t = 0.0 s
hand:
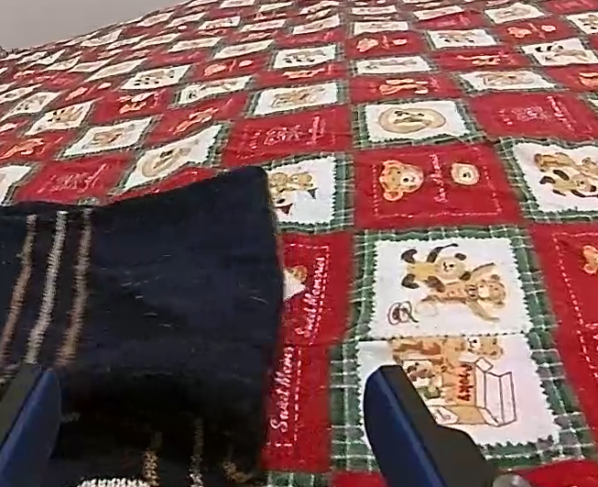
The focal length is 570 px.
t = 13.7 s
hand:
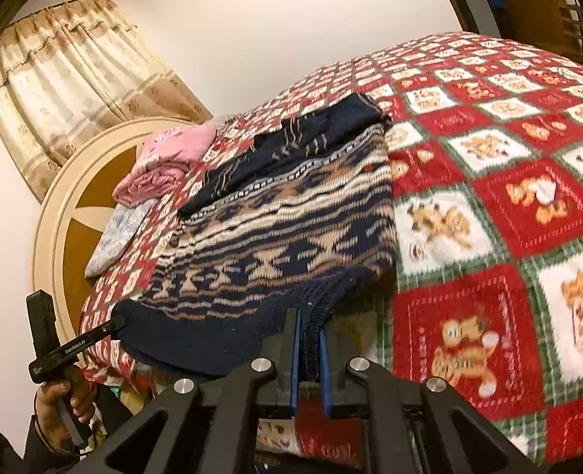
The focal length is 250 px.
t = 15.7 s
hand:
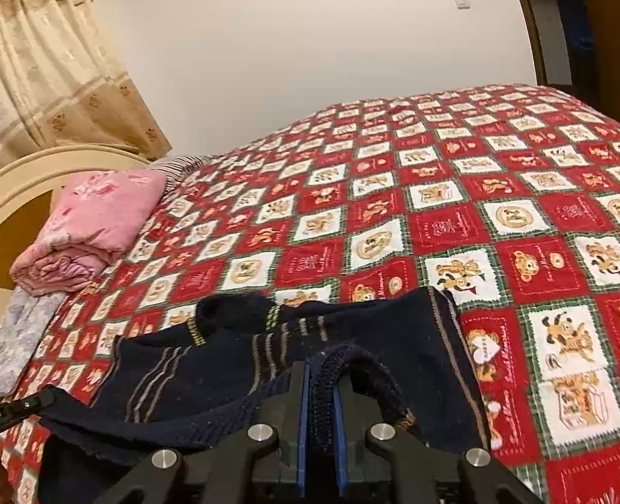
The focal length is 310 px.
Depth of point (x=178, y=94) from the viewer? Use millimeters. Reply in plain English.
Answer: Maybe 1752 millimeters.
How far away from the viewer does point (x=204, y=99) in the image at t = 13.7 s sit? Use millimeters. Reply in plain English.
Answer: It's roughly 1980 millimeters from the lens.
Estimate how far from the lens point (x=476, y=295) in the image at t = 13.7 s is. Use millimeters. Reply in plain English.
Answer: 129 millimeters from the camera.
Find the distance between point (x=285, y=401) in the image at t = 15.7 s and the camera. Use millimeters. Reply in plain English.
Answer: About 90 millimeters from the camera.
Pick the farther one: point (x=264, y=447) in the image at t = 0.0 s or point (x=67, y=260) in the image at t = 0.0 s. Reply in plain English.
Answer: It's point (x=67, y=260) in the image at t = 0.0 s.
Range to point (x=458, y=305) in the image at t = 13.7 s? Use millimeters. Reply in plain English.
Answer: Around 136 millimeters.
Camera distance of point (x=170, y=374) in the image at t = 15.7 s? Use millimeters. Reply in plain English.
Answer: The camera is 318 millimeters from point (x=170, y=374) in the image at t = 15.7 s.
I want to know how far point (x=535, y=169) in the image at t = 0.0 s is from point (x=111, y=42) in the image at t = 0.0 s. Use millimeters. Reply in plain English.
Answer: They're about 971 millimeters apart.
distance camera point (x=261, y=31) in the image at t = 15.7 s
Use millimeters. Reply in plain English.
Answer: Roughly 1560 millimeters from the viewpoint.
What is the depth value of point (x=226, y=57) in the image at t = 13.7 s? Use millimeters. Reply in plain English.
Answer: I'd estimate 1769 millimeters.
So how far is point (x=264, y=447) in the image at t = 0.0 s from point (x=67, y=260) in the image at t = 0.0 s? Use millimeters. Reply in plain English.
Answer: That's roughly 144 millimeters.
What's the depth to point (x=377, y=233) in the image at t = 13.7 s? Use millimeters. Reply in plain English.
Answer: 206 millimeters, roughly.
